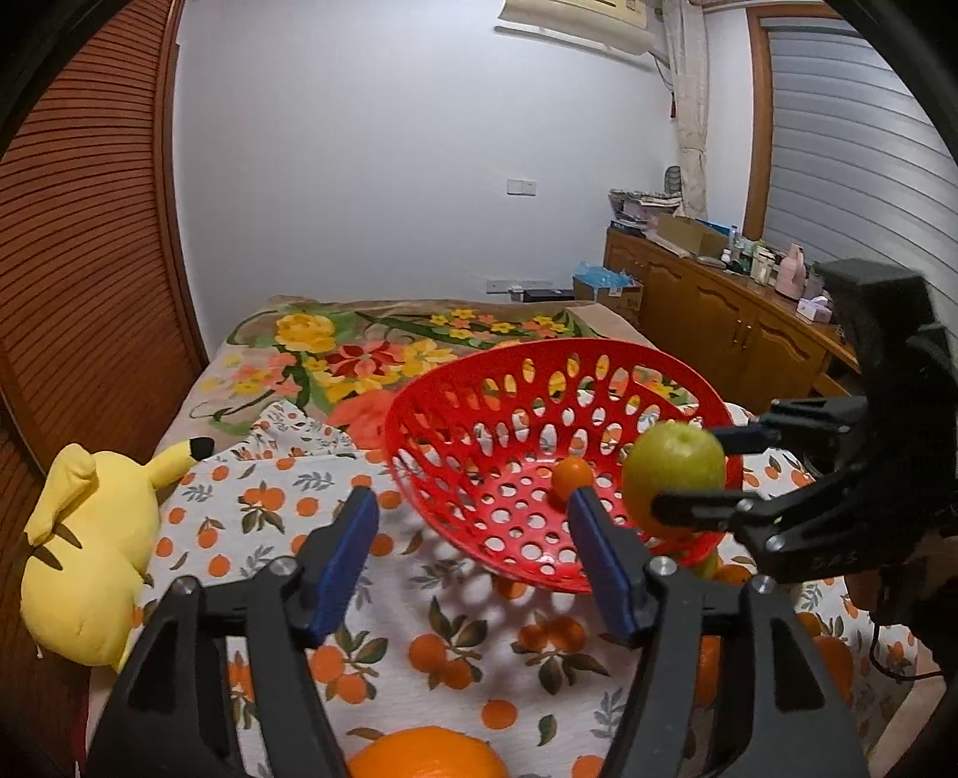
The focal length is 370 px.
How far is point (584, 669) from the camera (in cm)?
17.4
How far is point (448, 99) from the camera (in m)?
1.436
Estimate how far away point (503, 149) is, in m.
1.665
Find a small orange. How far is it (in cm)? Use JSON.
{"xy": [573, 474], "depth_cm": 27.2}
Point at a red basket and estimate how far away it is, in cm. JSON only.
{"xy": [477, 433], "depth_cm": 31.4}
